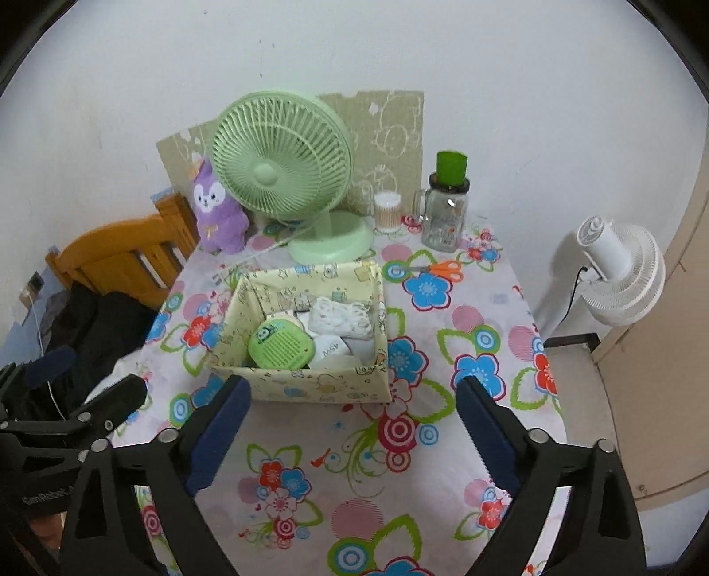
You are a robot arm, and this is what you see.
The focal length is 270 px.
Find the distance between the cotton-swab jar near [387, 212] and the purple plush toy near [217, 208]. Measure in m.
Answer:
0.347 meters.
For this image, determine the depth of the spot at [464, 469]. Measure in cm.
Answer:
25.9 centimeters.
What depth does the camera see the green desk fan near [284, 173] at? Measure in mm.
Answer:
315 millimeters.
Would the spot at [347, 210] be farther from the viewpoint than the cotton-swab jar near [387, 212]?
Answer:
Yes.
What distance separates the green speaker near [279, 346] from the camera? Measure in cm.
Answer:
33.9 centimeters.
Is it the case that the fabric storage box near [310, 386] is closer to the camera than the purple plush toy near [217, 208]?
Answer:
Yes.
